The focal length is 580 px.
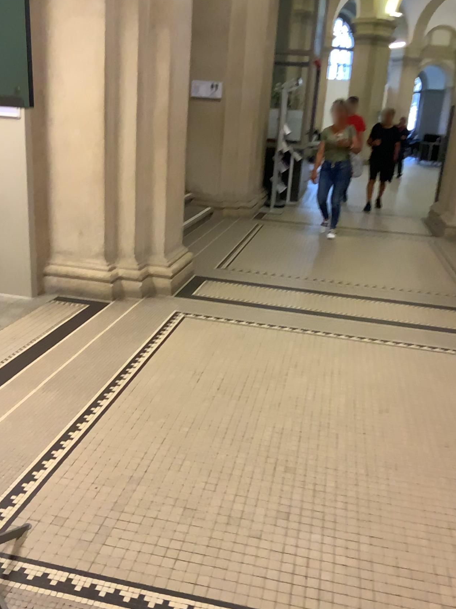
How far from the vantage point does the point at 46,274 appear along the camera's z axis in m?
4.51

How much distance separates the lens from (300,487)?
94.1 inches

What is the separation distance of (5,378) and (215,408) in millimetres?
1156

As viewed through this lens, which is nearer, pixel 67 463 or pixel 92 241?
pixel 67 463

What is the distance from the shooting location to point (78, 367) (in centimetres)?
330

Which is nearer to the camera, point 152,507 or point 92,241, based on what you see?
point 152,507

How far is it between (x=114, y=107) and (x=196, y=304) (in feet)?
5.20

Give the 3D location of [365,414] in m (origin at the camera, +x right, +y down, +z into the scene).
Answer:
(0.72, 0.57, 3.04)

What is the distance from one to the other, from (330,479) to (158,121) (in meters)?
3.08

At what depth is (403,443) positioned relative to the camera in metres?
2.77

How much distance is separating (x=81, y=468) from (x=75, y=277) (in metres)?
2.36

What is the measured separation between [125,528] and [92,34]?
3.38 meters

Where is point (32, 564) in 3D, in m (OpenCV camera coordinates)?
(-0.64, 0.84, 1.90)

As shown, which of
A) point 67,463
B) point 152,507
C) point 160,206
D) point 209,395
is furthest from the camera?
point 160,206

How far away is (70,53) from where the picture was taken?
404 cm

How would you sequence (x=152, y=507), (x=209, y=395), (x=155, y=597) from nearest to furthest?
(x=155, y=597)
(x=152, y=507)
(x=209, y=395)

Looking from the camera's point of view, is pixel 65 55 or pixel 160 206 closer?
pixel 65 55

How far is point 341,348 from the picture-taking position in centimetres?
389

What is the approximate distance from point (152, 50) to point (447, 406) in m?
3.19

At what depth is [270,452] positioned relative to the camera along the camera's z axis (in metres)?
2.63

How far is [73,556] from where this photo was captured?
195 cm

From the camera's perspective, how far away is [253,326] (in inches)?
165

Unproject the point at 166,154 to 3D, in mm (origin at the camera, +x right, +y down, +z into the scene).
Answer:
(-485, -1179, 4550)
